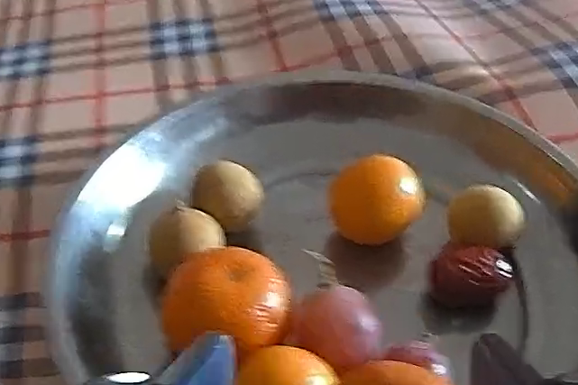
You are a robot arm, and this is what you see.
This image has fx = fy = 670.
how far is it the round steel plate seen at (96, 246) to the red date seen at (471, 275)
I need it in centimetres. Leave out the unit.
13.5
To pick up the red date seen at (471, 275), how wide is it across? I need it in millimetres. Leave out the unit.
31
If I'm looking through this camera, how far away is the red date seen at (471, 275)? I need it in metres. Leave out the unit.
0.238
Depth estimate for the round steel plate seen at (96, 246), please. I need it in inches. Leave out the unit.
9.0
